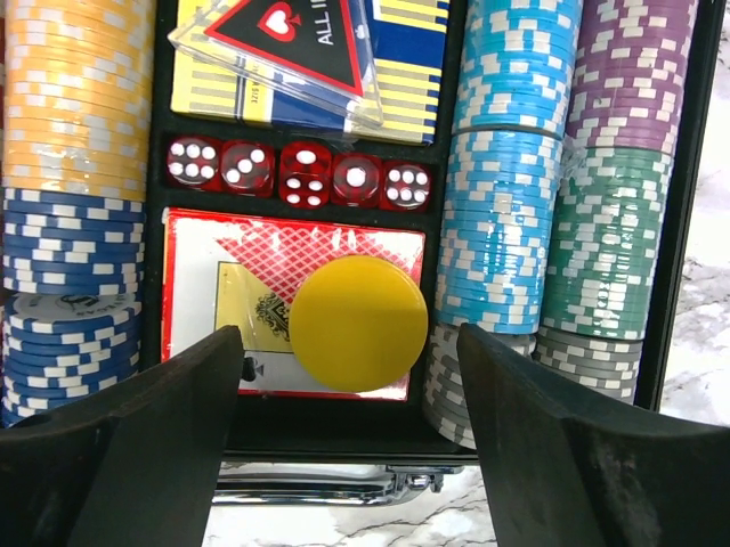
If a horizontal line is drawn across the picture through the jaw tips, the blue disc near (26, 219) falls above it.
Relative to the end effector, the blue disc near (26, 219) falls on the left.
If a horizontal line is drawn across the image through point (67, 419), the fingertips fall above it.
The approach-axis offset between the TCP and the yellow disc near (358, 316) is 0.01 metres.
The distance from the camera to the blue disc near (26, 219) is 0.13 metres.
